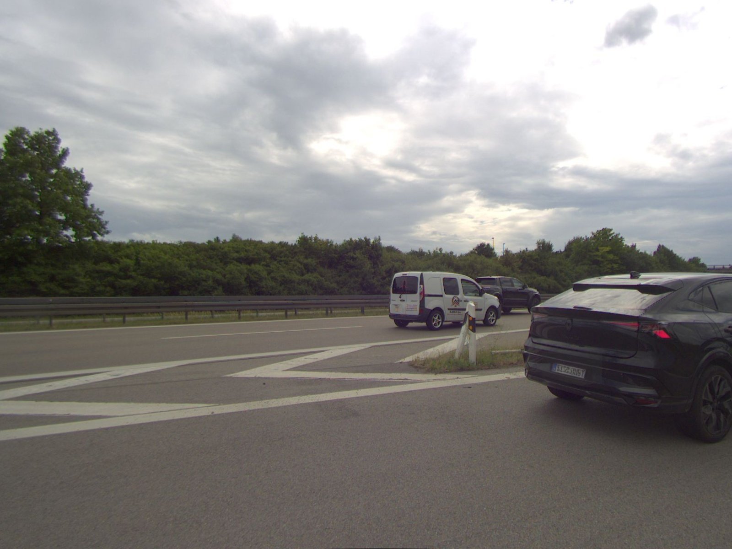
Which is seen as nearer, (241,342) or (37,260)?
(241,342)

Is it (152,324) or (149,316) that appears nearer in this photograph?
(152,324)

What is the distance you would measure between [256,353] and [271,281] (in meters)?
29.8

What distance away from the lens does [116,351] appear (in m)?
8.85

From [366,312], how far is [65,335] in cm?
744

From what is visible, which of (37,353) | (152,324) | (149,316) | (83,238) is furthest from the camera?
(83,238)

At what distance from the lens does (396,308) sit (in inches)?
520

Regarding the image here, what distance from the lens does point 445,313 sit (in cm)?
1421

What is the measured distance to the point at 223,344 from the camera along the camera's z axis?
9.67 meters

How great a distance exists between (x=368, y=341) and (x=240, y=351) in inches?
115

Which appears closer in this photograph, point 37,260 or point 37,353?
point 37,353

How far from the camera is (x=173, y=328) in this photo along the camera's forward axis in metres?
13.0

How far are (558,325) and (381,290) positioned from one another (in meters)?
9.10

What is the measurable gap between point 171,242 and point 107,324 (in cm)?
2581

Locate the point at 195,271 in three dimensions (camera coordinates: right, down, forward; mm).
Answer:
(-12781, -232, 34351)

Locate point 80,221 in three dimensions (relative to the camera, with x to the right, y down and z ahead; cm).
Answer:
(-2207, -397, 3586)

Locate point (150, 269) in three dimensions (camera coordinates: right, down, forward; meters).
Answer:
(-15.66, -0.33, 33.57)

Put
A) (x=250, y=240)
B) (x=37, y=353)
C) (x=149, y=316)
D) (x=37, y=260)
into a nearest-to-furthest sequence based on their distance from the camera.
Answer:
(x=37, y=353) → (x=149, y=316) → (x=37, y=260) → (x=250, y=240)

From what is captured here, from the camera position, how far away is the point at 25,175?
31462 millimetres

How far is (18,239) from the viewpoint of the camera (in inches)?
1169

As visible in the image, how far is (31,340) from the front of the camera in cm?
1033

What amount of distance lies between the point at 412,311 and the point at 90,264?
1086 inches

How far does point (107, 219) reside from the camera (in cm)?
3481
